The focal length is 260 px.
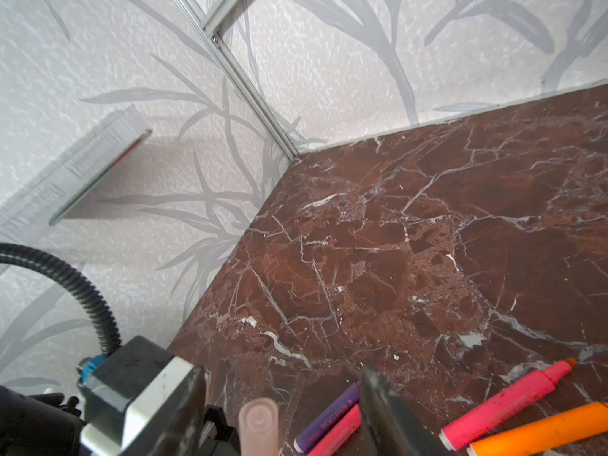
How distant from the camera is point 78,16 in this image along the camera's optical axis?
1.575 feet

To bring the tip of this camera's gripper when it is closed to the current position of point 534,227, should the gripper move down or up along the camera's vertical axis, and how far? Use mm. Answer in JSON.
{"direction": "up", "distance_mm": 52}

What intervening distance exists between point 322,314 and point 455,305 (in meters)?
0.174

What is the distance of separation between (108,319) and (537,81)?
621 millimetres

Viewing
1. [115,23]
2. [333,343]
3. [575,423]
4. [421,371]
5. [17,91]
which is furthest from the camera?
[115,23]

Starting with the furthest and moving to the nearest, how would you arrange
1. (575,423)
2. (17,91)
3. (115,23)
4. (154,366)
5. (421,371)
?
1. (115,23)
2. (17,91)
3. (421,371)
4. (575,423)
5. (154,366)

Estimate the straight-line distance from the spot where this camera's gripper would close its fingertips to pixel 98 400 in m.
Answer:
0.079

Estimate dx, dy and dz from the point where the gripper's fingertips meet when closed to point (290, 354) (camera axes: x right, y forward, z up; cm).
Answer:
(-1.2, 29.2, -12.7)

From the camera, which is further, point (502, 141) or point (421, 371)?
point (502, 141)

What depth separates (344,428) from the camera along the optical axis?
278 mm

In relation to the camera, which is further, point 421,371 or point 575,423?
point 421,371

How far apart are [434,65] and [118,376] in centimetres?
60.1

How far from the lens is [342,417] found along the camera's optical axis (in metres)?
0.293

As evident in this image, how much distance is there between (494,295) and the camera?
295 millimetres

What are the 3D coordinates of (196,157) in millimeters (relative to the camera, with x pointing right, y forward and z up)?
(-289, 662, 176)

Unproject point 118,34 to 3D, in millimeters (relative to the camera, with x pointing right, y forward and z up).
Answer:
(-407, 527, 399)

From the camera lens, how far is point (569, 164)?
339 mm

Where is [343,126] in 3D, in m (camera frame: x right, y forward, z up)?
(0.101, 0.692, 0.249)

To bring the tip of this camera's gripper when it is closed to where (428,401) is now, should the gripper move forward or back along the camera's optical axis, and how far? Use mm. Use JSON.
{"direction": "forward", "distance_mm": 175}

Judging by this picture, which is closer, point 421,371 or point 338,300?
point 421,371

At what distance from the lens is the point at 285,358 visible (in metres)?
0.385

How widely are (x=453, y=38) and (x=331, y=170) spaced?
0.306m

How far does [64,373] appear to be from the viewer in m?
0.497

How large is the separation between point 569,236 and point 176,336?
0.683m

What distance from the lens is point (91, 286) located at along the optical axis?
0.131 m

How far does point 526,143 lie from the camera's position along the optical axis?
1.276 ft

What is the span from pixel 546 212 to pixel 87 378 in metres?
0.433
